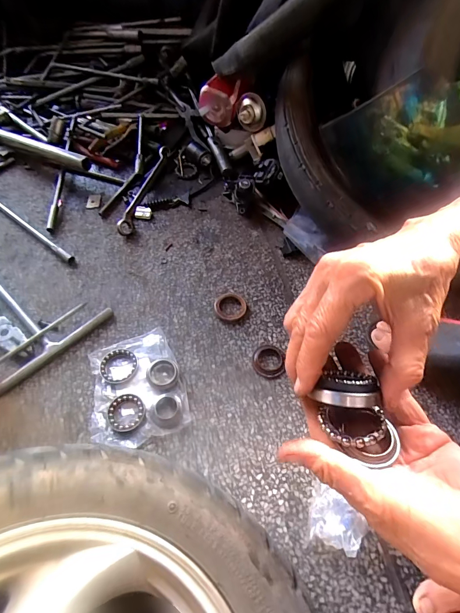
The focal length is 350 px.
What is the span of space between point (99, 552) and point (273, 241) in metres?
0.466

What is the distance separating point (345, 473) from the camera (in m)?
0.195

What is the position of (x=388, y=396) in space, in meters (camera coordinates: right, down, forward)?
(0.099, 0.056, 0.217)

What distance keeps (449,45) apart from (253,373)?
0.440 metres

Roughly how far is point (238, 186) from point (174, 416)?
0.376 m

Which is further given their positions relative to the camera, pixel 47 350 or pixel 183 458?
pixel 47 350

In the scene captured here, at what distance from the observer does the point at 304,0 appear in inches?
15.62

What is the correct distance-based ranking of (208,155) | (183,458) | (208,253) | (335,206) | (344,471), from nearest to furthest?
(344,471), (183,458), (335,206), (208,253), (208,155)

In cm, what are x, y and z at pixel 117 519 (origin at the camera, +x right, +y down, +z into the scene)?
(-8.8, 16.6, 27.3)

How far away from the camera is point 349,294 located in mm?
204

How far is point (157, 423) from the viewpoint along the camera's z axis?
1.336ft

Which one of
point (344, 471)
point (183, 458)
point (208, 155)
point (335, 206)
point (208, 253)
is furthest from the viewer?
point (208, 155)

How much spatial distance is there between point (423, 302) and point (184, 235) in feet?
1.409

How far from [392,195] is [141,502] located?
472mm

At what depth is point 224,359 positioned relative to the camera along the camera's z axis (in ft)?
1.517

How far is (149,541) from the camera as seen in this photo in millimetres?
270

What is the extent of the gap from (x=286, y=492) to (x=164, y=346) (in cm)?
22.8

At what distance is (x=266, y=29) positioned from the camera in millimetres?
441

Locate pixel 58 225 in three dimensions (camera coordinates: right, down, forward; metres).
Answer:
(-0.281, -0.132, 0.573)

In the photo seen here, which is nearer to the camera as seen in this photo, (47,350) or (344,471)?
(344,471)

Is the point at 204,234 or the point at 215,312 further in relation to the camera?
the point at 204,234

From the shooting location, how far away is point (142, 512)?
278 millimetres

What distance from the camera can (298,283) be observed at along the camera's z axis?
0.544m
